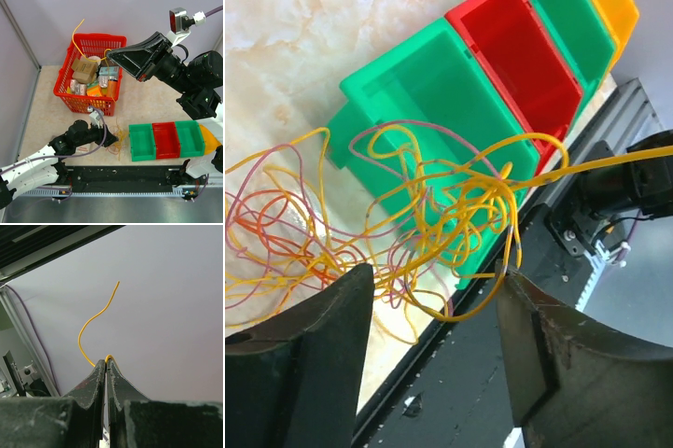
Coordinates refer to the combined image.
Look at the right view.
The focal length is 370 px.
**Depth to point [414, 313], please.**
31.0 cm.

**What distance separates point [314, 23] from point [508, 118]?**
18.1 cm.

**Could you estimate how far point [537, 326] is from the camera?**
8.8 cm.

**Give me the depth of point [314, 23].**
29.9 cm.

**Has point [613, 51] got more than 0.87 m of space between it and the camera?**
No.

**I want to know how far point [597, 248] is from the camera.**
48.9 cm.

